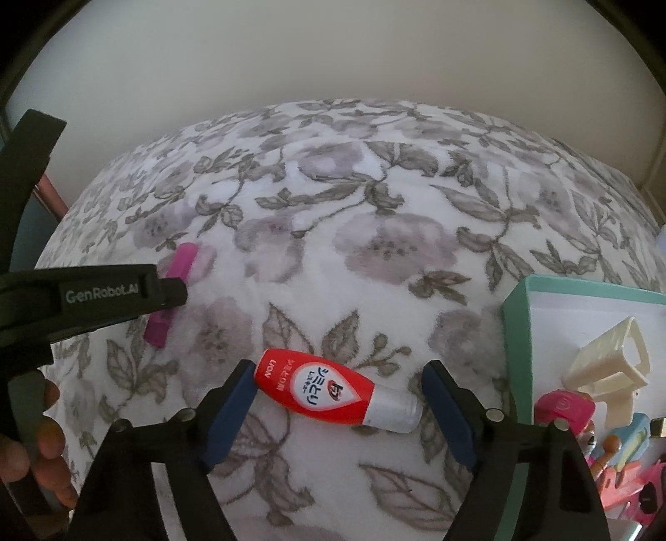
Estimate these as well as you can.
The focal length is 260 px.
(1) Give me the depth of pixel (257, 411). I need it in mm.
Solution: 115 mm, roughly.
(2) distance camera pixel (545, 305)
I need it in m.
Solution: 0.114 m from the camera.
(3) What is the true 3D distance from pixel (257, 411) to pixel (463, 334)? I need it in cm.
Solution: They're about 11.4 cm apart.
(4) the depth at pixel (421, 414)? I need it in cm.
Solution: I'd say 10.7 cm.
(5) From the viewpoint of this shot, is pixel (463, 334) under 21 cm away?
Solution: yes
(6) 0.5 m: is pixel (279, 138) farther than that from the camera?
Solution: no
